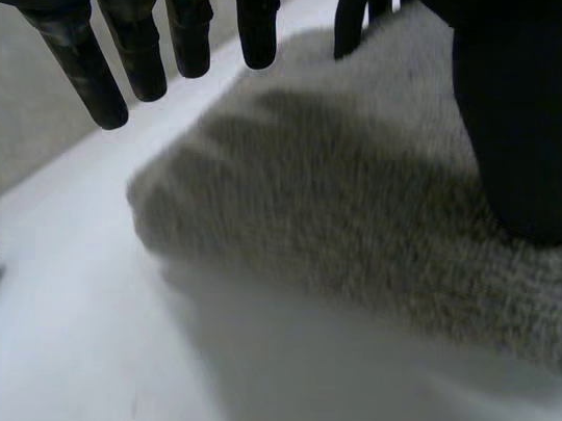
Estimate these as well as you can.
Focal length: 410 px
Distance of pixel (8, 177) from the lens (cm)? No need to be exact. Close to 55 cm.
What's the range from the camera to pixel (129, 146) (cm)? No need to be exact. It's about 44 cm away.
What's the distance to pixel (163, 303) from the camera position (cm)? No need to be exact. Somewhere near 20 cm.
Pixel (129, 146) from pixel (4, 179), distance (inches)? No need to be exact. I'd say 10 in.
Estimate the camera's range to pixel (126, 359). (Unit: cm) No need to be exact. About 18 cm from the camera.
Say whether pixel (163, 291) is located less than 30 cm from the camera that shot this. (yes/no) yes
